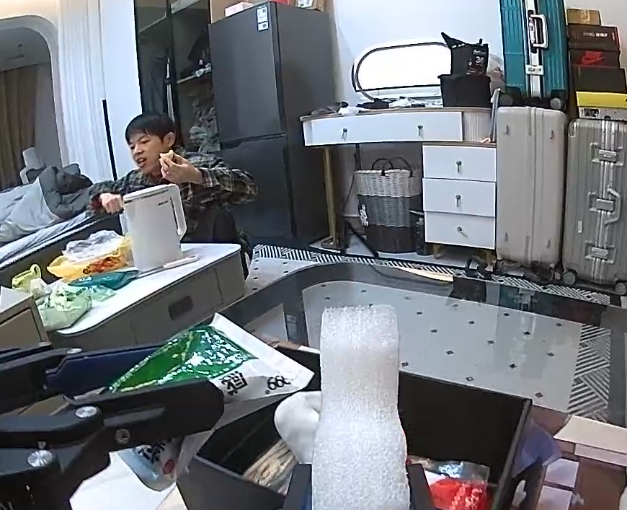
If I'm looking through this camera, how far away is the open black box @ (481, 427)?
23.7 cm
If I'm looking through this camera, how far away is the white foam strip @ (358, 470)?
9.6 cm
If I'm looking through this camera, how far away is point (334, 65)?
256.4 cm
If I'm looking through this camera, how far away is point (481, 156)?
185.6 cm
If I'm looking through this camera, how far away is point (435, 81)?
220.5 cm
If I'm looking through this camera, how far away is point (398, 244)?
226.6 cm
